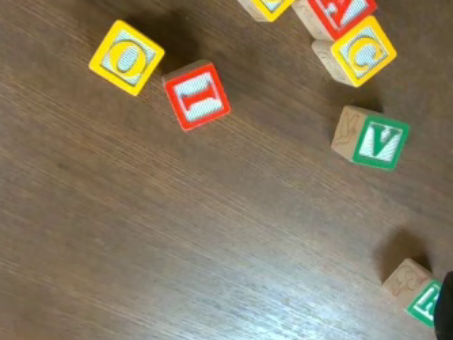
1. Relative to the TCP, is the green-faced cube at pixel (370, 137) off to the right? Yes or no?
Yes
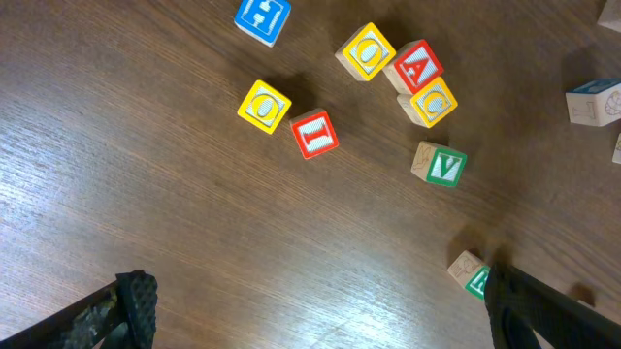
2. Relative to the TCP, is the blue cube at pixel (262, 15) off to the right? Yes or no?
No
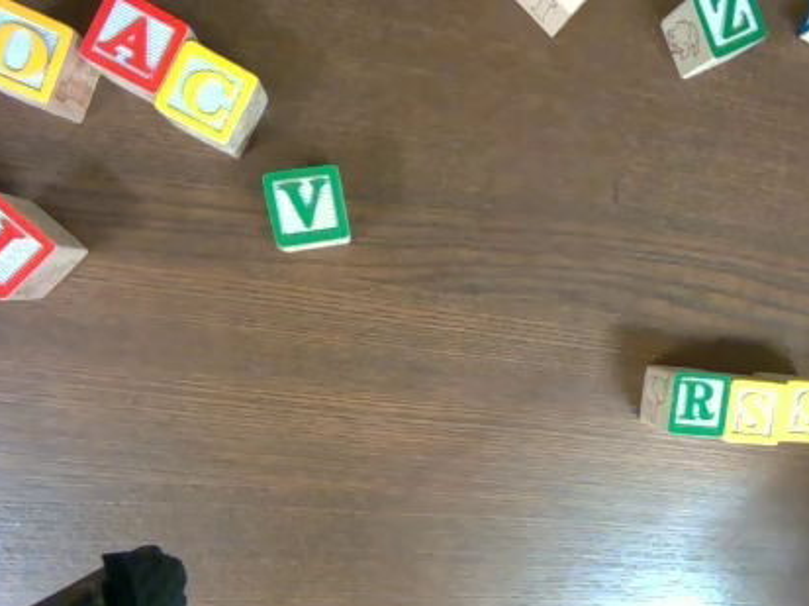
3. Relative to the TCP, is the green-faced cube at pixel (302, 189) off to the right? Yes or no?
No
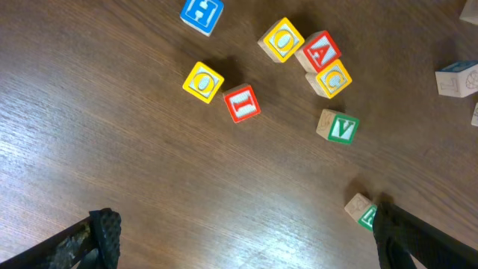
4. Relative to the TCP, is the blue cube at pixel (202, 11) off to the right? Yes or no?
No
